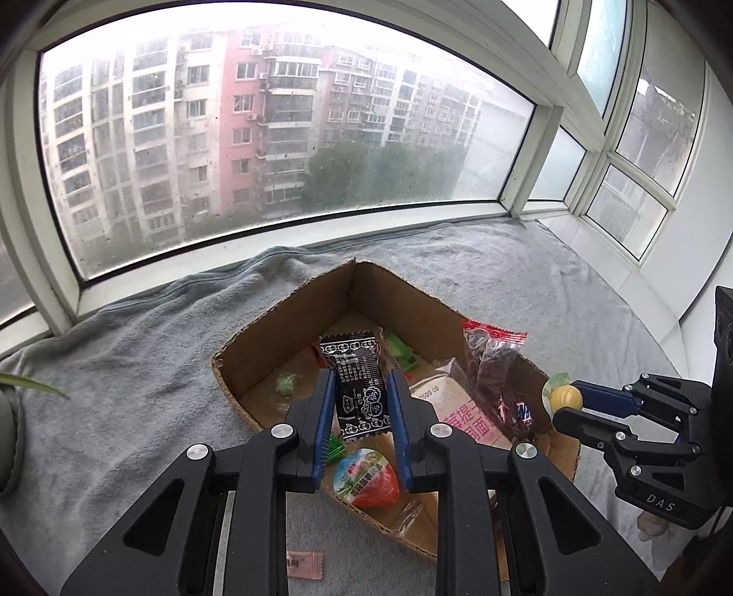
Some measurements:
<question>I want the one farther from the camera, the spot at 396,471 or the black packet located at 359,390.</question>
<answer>That's the spot at 396,471.</answer>
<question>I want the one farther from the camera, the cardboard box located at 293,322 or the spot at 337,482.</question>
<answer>That's the cardboard box located at 293,322.</answer>
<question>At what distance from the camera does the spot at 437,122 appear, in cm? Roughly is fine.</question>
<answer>36 cm.</answer>
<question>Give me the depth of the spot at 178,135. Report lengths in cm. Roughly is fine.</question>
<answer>Estimated at 19 cm.</answer>
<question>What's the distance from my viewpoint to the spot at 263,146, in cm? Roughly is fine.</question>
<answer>The spot at 263,146 sits about 26 cm away.</answer>
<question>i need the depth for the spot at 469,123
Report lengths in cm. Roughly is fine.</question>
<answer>Looks like 39 cm.</answer>
